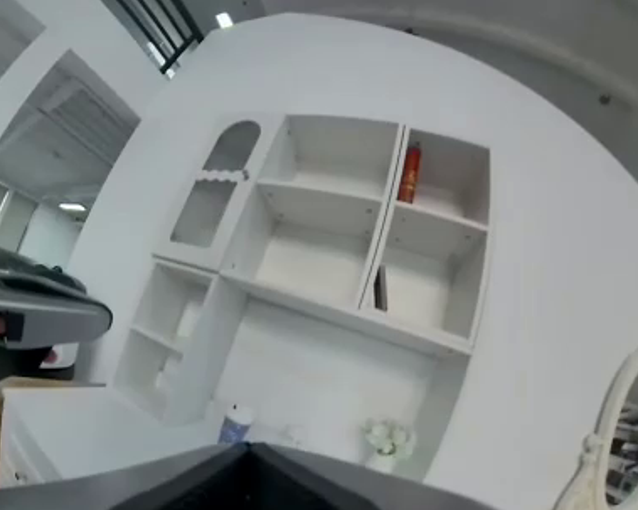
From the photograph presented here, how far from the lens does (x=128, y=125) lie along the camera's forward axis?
1764 millimetres

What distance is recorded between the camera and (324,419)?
28.04 inches

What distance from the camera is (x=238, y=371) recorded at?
2.635 feet

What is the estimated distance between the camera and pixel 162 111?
1.605 metres

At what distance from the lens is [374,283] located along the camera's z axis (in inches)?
25.43

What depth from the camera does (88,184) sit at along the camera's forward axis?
313.9 centimetres

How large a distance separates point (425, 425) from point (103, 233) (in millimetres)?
1830

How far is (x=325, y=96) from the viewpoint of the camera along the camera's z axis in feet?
4.321

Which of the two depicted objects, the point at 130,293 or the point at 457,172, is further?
the point at 130,293

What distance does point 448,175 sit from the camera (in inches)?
36.61

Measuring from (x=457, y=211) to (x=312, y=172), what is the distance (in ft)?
1.892

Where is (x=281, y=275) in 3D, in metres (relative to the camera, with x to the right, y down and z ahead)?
(-0.134, 0.072, 0.930)

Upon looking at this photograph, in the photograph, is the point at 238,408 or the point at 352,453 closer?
the point at 238,408

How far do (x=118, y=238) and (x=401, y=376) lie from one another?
153.6 centimetres

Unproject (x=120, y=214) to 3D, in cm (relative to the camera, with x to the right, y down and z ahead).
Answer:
(-115.2, -30.6, 124.4)

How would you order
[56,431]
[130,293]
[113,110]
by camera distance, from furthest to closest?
[113,110], [130,293], [56,431]

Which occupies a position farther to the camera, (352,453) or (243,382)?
(243,382)

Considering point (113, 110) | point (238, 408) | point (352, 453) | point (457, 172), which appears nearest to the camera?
point (238, 408)

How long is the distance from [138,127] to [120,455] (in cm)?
215.3

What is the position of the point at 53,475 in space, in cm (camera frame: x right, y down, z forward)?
(-46.4, 37.7, 17.5)

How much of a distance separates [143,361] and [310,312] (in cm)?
64.8

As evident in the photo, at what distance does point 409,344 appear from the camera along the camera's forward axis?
2.301 ft

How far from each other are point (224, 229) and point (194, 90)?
1572 mm
